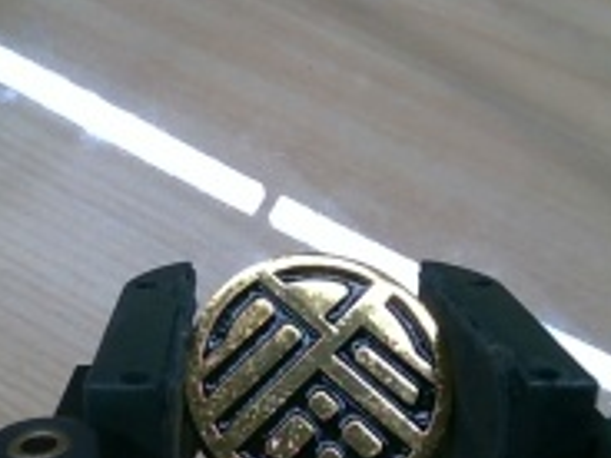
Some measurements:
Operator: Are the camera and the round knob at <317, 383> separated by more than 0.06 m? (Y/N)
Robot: Y
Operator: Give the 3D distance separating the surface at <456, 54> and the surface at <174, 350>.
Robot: 0.144 m
